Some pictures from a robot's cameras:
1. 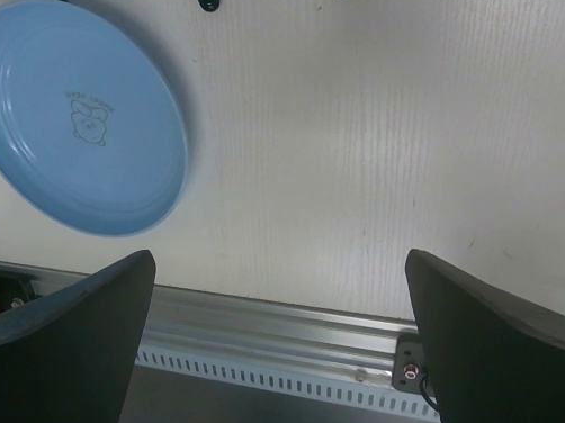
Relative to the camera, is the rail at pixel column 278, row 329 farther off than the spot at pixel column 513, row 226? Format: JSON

{"result": true}

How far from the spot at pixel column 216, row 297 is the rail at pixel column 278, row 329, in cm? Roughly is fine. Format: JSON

{"result_cm": 7}

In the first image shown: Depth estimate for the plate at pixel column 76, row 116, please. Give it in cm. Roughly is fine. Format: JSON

{"result_cm": 36}

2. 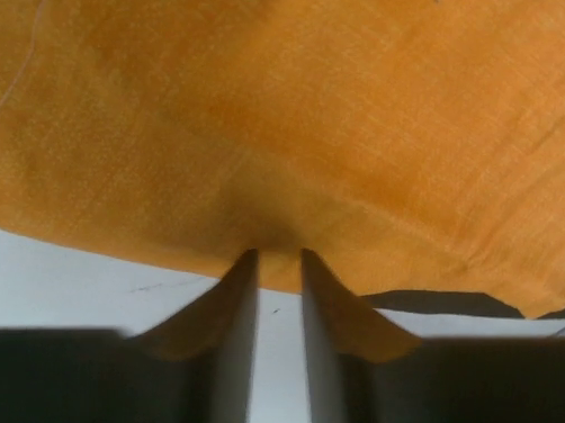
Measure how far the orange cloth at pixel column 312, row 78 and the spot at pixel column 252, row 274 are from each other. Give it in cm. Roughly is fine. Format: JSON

{"result_cm": 6}

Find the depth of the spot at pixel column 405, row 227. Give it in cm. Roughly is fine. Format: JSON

{"result_cm": 16}

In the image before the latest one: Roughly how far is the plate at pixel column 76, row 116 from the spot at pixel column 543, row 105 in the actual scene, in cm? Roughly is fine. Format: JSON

{"result_cm": 35}

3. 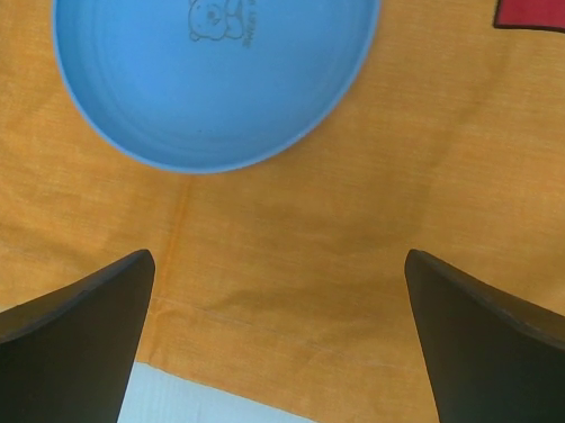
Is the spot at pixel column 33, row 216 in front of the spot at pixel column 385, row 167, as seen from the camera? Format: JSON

{"result": false}

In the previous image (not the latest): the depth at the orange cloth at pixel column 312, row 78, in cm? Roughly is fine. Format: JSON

{"result_cm": 12}

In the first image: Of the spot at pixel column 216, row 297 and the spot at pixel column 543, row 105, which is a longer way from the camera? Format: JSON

{"result": "spot at pixel column 216, row 297"}

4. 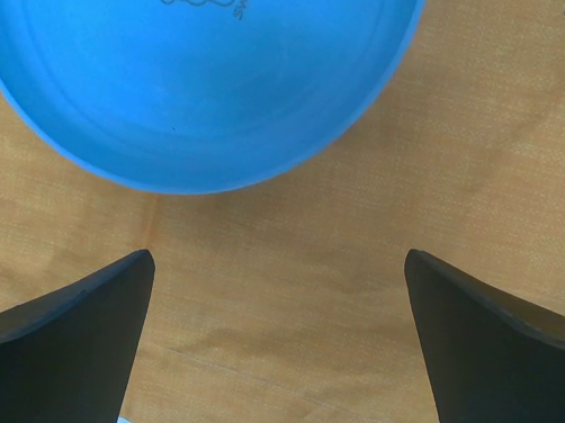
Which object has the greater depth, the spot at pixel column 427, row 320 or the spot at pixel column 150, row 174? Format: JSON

{"result": "spot at pixel column 150, row 174"}

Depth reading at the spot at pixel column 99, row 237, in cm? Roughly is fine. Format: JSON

{"result_cm": 22}

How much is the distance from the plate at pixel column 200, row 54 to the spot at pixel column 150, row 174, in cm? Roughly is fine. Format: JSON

{"result_cm": 6}

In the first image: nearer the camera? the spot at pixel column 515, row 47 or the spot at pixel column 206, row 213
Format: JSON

{"result": "spot at pixel column 515, row 47"}

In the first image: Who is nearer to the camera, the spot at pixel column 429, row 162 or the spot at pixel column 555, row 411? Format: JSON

{"result": "spot at pixel column 555, row 411"}

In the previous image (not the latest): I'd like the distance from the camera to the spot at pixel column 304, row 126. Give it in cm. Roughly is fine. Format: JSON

{"result_cm": 24}

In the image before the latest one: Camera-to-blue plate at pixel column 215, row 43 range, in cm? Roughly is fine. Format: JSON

{"result_cm": 27}

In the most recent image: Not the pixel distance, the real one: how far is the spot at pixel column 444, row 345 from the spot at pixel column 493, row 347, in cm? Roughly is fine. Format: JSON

{"result_cm": 3}

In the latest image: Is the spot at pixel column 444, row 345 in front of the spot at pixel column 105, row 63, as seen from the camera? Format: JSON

{"result": true}

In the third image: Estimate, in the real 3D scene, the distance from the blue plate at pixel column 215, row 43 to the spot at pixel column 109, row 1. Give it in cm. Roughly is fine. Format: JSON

{"result_cm": 8}

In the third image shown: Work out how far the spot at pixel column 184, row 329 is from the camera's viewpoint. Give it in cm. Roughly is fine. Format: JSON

{"result_cm": 28}

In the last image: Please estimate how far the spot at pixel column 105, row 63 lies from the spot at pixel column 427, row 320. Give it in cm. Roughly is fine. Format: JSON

{"result_cm": 18}

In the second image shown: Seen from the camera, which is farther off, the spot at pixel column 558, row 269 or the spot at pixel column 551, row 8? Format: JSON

{"result": "spot at pixel column 558, row 269"}

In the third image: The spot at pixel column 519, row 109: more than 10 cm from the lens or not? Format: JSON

{"result": true}

